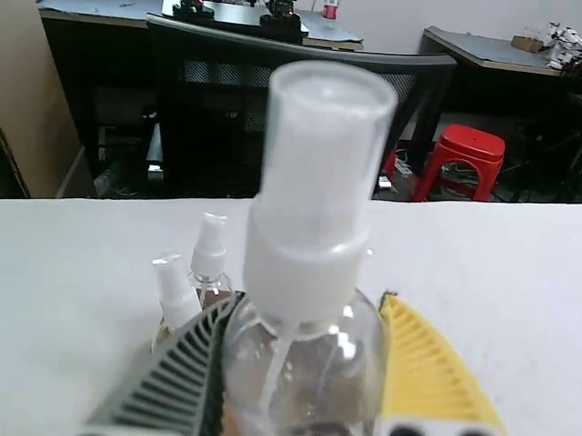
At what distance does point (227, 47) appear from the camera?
1.822 feet

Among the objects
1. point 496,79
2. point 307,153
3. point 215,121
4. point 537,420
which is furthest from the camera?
point 496,79

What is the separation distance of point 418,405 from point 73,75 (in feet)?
5.47

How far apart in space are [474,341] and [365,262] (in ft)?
0.41

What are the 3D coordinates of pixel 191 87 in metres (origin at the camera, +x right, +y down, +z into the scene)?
(-0.136, -0.188, 0.606)

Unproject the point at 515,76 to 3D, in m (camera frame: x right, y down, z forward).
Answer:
(1.070, -0.642, 1.915)

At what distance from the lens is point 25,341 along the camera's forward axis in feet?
1.01

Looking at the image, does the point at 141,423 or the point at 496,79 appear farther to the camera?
the point at 496,79

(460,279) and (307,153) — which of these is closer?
(307,153)

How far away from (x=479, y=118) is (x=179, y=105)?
6.006 ft

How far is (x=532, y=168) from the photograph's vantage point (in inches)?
76.96

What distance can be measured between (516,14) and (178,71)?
2.10m

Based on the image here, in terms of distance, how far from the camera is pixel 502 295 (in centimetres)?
43.9

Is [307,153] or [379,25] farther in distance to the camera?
[379,25]

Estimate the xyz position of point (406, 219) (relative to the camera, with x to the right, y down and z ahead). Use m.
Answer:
(0.150, 0.005, 0.503)

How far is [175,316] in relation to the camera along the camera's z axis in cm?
22.5

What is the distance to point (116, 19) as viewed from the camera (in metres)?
1.31

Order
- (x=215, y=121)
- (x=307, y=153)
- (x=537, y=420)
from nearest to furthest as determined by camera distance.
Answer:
(x=307, y=153), (x=537, y=420), (x=215, y=121)

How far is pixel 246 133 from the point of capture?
2.187 ft

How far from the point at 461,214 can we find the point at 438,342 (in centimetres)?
48.1

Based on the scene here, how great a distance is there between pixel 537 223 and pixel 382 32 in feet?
5.61

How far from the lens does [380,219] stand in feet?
1.62

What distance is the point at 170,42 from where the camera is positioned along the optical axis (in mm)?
556
